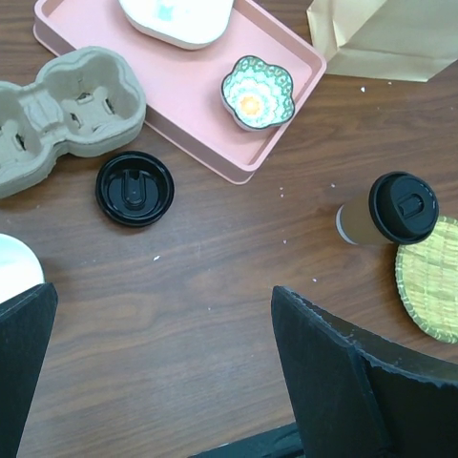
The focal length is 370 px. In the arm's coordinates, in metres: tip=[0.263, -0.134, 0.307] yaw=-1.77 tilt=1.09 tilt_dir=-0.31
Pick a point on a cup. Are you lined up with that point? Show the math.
Cup: pixel (398, 212)
Spot straight below the gripper: (118, 311)
Error right in the image ≈ 0.299 m
Error up in the image ≈ 0.107 m
Image right, in the arm's axes = (cos(yaw), sin(yaw)) = (cos(-1.77), sin(-1.77)) = (-0.198, -0.980)
Image up, in the arm's axes = (-sin(yaw), cos(yaw)) = (0.980, -0.198)
Move = error right × image right + error up × image up = 0.299 × (-0.198, -0.980) + 0.107 × (0.980, -0.198) = (0.046, -0.314) m
New position = tip + move = (0.263, -0.134) + (0.046, -0.314) = (0.309, -0.448) m
Distance to move = √(0.046² + (-0.314)²) = 0.317 m
Lined up (within 0.02 m)? 0.317 ≥ 0.02, so no
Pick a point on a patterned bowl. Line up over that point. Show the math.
Patterned bowl: pixel (258, 88)
Spot straight below the gripper: (118, 311)
Error right in the image ≈ 0.171 m
Error up in the image ≈ 0.293 m
Image right, in the arm's axes = (cos(yaw), sin(yaw)) = (cos(-1.77), sin(-1.77)) = (-0.198, -0.980)
Image up, in the arm's axes = (-sin(yaw), cos(yaw)) = (0.980, -0.198)
Move = error right × image right + error up × image up = 0.171 × (-0.198, -0.980) + 0.293 × (0.980, -0.198) = (0.253, -0.226) m
New position = tip + move = (0.263, -0.134) + (0.253, -0.226) = (0.516, -0.360) m
Distance to move = √(0.253² + (-0.226)²) = 0.339 m
Lined up before the move (within 0.02 m)? 0.339 ≥ 0.02, so no
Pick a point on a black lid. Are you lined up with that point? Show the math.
Black lid: pixel (135, 185)
Spot straight below the gripper: (118, 311)
Error right in the image ≈ 0.012 m
Error up in the image ≈ 0.146 m
Image right, in the arm's axes = (cos(yaw), sin(yaw)) = (cos(-1.77), sin(-1.77)) = (-0.198, -0.980)
Image up, in the arm's axes = (-sin(yaw), cos(yaw)) = (0.980, -0.198)
Move = error right × image right + error up × image up = 0.012 × (-0.198, -0.980) + 0.146 × (0.980, -0.198) = (0.141, -0.041) m
New position = tip + move = (0.263, -0.134) + (0.141, -0.041) = (0.404, -0.175) m
Distance to move = √(0.141² + (-0.041)²) = 0.147 m
Lined up (within 0.02 m)? 0.147 ≥ 0.02, so no
